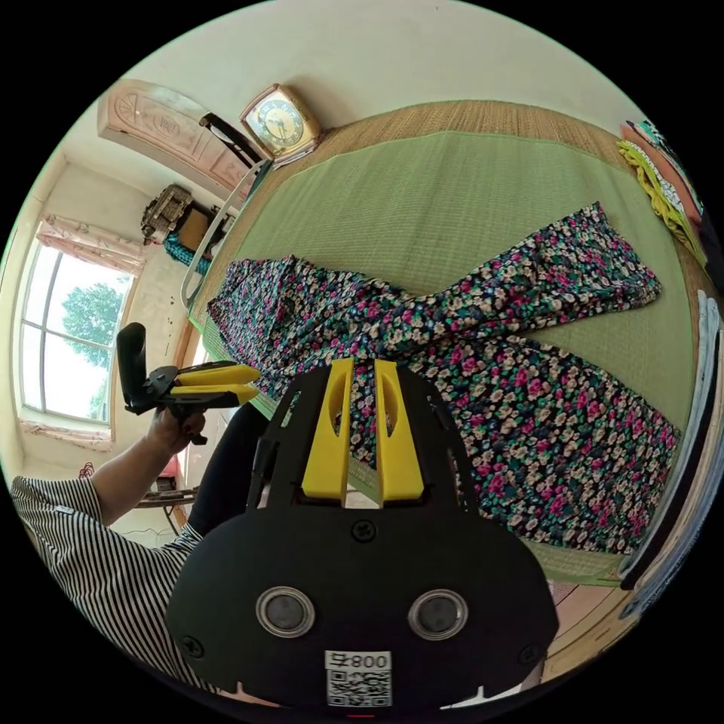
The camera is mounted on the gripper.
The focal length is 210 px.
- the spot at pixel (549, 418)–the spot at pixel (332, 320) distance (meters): 0.302
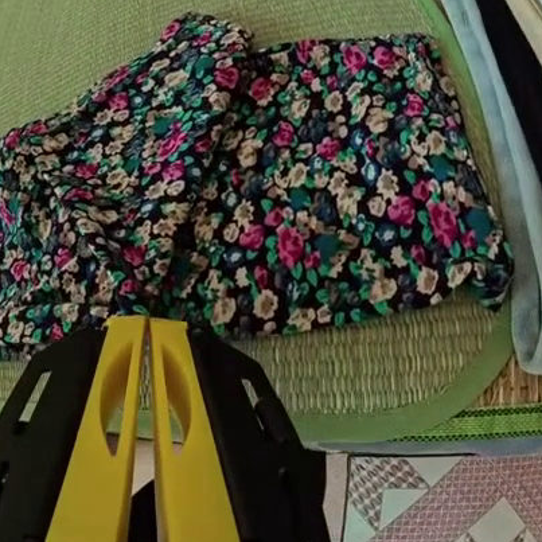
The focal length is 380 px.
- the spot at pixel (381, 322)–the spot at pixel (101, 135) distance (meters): 0.218
